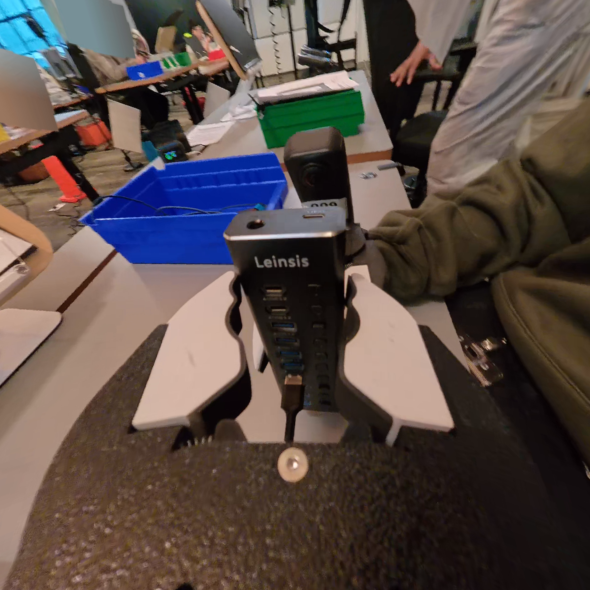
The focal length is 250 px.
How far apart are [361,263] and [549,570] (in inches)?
7.10

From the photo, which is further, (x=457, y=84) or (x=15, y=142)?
(x=15, y=142)

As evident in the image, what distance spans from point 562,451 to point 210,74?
4.41 metres

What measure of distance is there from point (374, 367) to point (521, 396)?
10.84 inches

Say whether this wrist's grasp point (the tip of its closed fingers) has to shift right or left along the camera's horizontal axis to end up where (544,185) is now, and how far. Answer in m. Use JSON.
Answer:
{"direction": "right", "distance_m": 0.268}

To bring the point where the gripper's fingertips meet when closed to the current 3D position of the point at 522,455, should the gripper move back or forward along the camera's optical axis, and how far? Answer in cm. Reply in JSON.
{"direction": "back", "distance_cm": 8.9}

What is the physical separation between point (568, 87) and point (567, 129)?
12.009ft

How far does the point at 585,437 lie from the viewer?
0.624 ft

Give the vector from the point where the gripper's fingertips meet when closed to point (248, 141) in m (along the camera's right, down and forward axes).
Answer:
(-0.155, -0.506, 0.689)

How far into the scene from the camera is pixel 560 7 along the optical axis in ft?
1.86

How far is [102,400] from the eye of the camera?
0.07 meters

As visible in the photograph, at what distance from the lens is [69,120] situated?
1588 mm

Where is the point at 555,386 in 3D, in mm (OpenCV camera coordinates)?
(217, 77, 206)

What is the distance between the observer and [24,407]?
30.2cm

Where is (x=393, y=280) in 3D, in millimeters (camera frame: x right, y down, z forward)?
(119, -18, 297)

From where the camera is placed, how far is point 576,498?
0.20m

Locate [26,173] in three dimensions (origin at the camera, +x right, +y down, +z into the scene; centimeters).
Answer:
(-367.2, -166.3, 338.7)

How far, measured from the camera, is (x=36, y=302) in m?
0.44

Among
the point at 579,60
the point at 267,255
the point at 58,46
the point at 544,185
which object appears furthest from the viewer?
the point at 58,46

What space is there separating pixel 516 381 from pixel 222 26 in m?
1.30

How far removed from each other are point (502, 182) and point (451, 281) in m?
0.13

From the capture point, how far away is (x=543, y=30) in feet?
1.93

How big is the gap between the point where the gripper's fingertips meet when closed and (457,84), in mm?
1463

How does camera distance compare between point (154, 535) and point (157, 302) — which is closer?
point (154, 535)

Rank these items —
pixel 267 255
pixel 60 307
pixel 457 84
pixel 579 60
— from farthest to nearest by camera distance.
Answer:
pixel 579 60
pixel 457 84
pixel 60 307
pixel 267 255

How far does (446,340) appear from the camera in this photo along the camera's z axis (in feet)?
0.90

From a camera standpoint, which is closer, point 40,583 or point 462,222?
point 40,583
